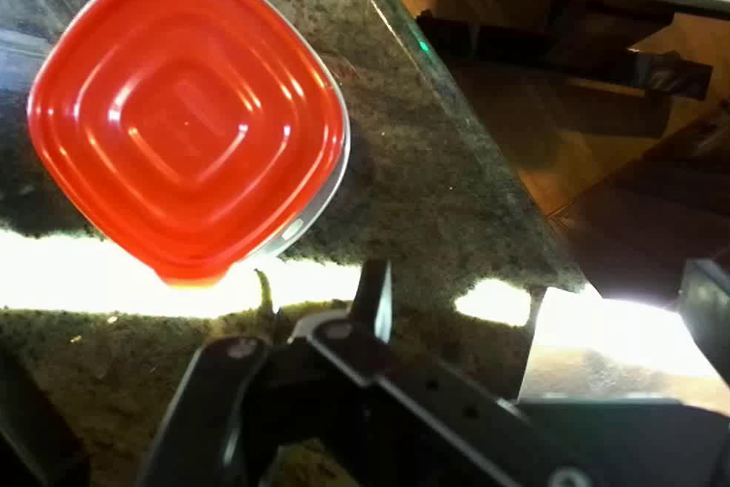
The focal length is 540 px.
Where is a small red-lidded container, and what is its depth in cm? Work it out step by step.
Pixel: (185, 117)
Opposite edges: (79, 12), (301, 234)
Span in pixels = √((301 − 79)² + (234 − 12)²) = 314 px
True span ≈ 16.8 cm
Depth = focal length × true span ÷ span in pixels = 540 × 16.8 ÷ 314 = 28.9 cm
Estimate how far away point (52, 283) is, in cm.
42.0
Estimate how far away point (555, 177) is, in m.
1.310
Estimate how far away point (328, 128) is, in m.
0.299
